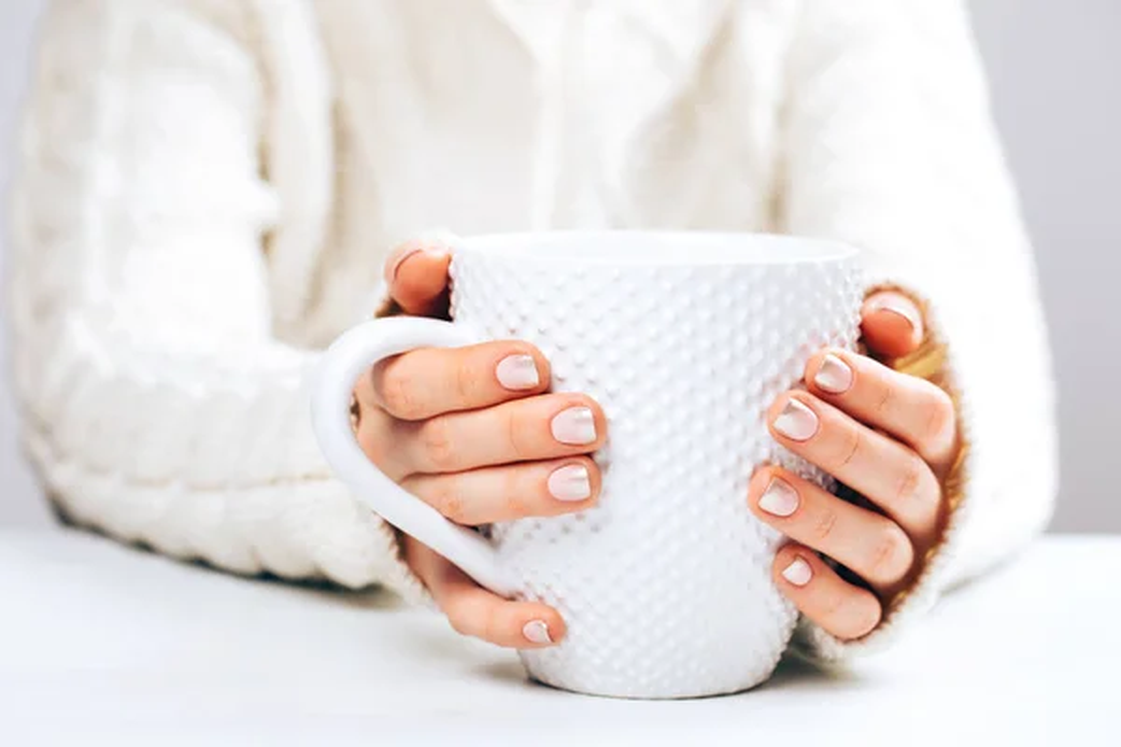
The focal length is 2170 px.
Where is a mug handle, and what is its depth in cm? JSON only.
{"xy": [365, 471], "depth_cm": 53.5}
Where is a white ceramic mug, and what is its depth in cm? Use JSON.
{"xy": [656, 456], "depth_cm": 52.3}
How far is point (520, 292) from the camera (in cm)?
52.9
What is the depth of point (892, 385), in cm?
54.9
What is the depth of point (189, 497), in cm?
72.1
